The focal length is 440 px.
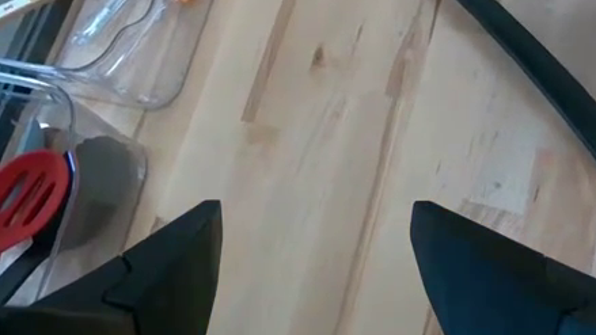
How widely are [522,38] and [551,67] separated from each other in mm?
28

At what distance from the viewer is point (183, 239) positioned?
8.2 centimetres

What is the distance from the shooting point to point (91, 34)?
41.8 cm

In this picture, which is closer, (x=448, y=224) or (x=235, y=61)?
(x=448, y=224)

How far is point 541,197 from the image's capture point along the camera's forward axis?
30.0cm

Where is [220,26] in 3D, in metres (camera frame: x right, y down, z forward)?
(-0.070, -0.128, 0.388)

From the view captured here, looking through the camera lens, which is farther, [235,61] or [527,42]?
[235,61]

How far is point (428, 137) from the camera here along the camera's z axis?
1.065 feet

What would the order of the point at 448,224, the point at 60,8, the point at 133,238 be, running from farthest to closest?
the point at 60,8
the point at 133,238
the point at 448,224

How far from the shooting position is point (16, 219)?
32.0cm

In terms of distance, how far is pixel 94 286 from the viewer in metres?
0.064

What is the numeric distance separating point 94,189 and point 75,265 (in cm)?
6.9

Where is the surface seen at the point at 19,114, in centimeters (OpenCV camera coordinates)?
(-27.2, -5.1, 41.2)

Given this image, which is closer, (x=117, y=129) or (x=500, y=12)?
(x=500, y=12)

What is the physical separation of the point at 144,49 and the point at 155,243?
0.363m

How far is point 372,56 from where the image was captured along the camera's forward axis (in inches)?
13.74

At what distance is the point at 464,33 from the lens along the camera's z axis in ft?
1.104

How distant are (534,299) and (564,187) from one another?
0.892ft

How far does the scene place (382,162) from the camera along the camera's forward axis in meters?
0.329

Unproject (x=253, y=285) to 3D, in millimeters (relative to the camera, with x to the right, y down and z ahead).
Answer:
(-33, 87, 328)

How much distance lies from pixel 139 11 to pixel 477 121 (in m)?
0.320

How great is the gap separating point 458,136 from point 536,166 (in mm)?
54

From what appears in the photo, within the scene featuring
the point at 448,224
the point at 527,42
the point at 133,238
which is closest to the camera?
the point at 448,224
